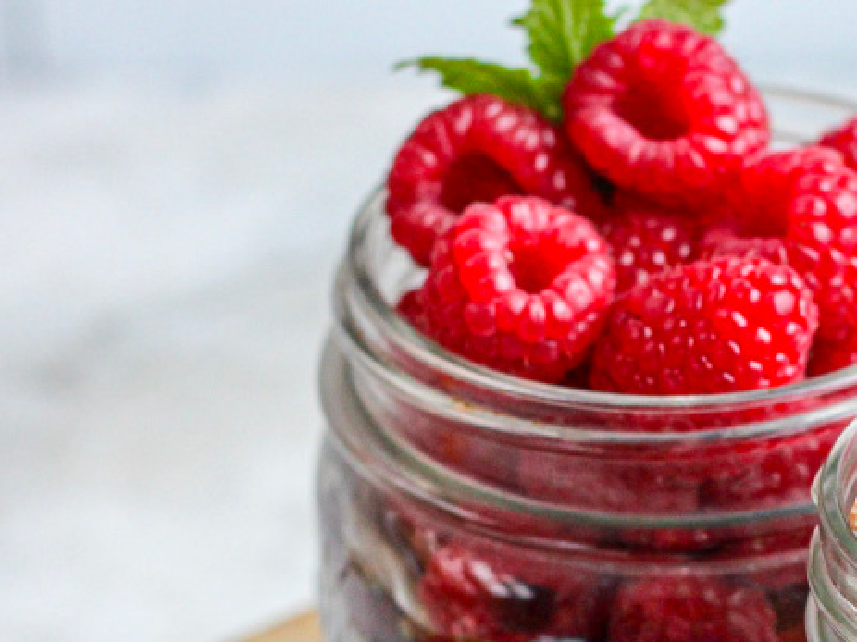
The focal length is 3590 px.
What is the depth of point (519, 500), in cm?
44.1
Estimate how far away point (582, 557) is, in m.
0.442
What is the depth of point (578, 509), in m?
0.438
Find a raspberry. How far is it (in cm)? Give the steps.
Pixel: (707, 330)
Edges: (595, 354), (815, 308)
Apparent span = √((815 - 595)² + (354 - 308)²) = 225 px
True span ≈ 2.7 cm
Depth = focal length × true span / apparent span = 3590 × 2.7 / 225 = 43.1 cm
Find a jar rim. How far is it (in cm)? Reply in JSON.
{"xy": [722, 400], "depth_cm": 42.3}
